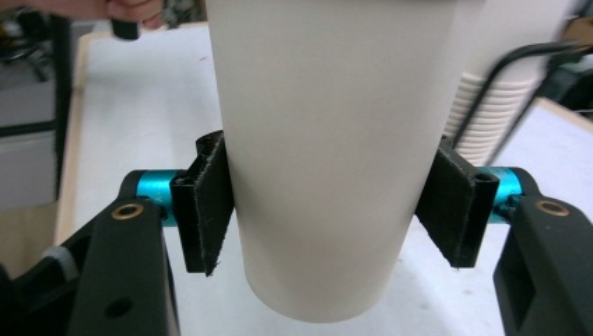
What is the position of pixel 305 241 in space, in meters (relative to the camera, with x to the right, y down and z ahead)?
(0.003, 0.020, 0.082)

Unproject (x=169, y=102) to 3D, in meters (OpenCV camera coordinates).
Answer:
(-0.140, -0.072, 0.337)

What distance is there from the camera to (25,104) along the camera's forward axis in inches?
54.68

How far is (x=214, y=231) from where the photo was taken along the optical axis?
8.4cm

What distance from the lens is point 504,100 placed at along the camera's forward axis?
0.616 feet

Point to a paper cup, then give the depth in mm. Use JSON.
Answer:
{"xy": [329, 140], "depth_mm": 63}

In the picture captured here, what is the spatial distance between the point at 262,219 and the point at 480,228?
0.056 metres

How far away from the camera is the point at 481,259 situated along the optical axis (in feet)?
0.690

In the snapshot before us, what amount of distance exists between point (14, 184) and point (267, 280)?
4.431 feet

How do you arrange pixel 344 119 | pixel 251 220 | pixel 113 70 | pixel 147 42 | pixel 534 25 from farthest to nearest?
pixel 147 42 → pixel 113 70 → pixel 534 25 → pixel 251 220 → pixel 344 119

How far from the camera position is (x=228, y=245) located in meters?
0.208

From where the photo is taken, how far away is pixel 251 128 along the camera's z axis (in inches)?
2.72

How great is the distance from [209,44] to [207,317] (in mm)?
411

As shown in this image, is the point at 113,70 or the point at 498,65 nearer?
the point at 498,65

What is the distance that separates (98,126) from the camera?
0.300 meters

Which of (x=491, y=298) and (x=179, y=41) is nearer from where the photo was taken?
(x=491, y=298)

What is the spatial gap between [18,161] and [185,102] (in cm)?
120.2

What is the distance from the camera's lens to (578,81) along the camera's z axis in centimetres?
120.8
